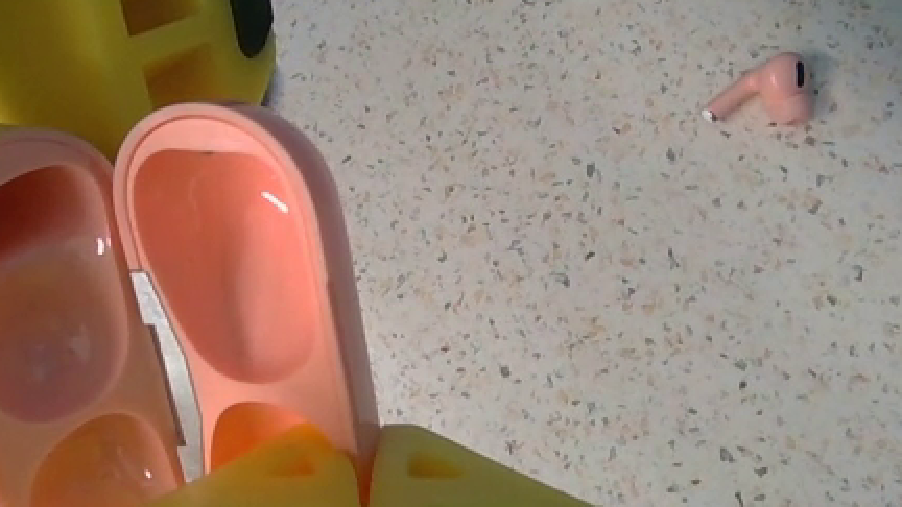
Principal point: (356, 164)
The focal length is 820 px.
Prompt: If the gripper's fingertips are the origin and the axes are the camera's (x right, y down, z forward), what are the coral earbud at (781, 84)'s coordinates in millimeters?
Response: [127, -59, 152]

